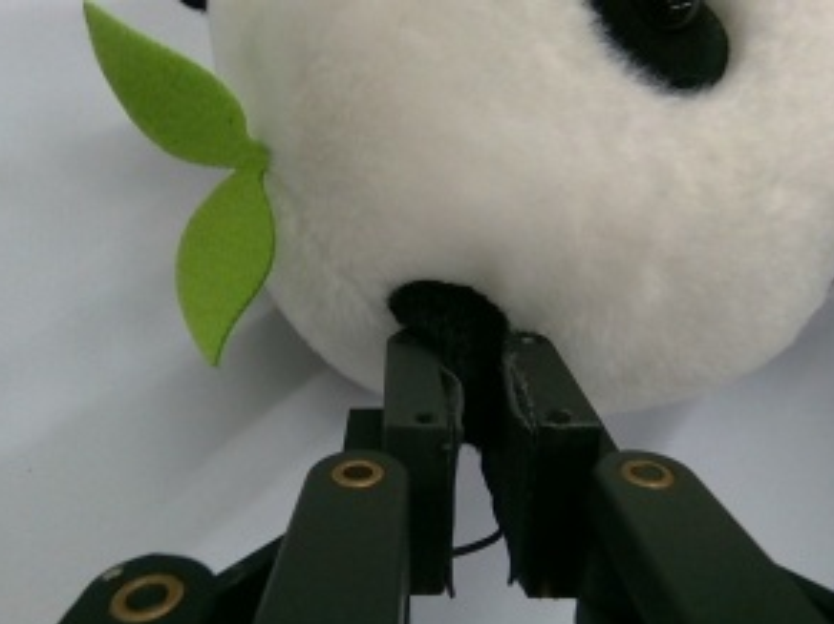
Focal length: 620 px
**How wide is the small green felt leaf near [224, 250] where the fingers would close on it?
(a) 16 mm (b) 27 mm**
a

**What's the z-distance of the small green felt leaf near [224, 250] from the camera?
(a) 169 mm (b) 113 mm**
b

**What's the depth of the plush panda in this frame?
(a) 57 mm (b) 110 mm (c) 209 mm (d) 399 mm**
b

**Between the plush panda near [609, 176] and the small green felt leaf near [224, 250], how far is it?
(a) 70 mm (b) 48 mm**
a

